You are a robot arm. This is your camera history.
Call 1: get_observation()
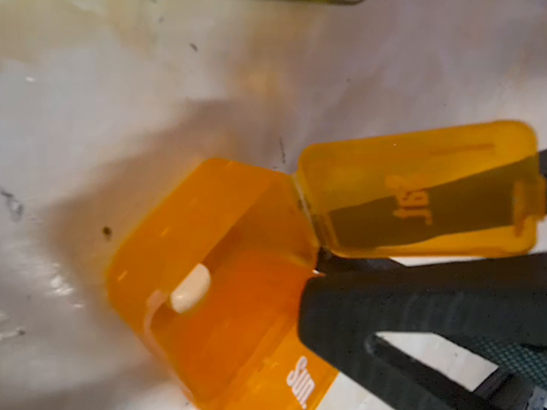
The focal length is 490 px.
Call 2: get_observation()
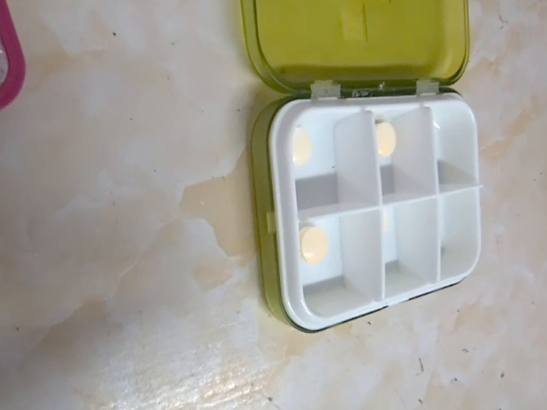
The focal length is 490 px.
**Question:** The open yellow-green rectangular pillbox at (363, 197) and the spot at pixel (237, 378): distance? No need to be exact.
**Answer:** about 0.07 m

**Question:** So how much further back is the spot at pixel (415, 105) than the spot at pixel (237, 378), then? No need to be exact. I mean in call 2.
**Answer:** about 0.03 m

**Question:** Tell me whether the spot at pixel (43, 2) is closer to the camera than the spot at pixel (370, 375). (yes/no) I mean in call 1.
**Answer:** yes

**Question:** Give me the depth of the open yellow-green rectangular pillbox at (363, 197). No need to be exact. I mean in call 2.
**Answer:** about 0.17 m

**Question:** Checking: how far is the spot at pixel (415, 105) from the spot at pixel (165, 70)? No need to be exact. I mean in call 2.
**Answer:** about 0.09 m

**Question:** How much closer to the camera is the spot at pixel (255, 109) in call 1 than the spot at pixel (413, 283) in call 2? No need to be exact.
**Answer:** 0.06 m

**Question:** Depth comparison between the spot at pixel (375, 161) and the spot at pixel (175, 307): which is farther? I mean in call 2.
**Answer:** the spot at pixel (375, 161)

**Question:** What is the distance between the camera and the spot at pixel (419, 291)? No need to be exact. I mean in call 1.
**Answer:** about 0.09 m

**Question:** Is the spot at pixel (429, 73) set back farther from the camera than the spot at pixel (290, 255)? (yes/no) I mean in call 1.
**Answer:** yes

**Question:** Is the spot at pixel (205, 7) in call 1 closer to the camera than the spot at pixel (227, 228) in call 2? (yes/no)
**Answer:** yes

